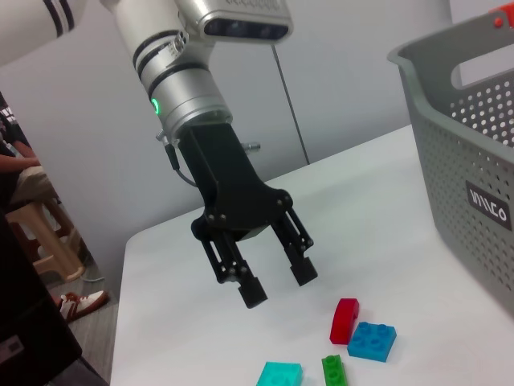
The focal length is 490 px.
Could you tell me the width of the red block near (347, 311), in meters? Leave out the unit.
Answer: 0.018
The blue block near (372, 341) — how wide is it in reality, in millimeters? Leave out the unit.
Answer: 34
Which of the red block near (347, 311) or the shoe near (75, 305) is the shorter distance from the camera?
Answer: red block
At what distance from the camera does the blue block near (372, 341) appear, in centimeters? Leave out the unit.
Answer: 40.4
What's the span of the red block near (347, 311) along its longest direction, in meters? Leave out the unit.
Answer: 0.044
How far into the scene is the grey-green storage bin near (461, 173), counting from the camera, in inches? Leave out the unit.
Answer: 15.0
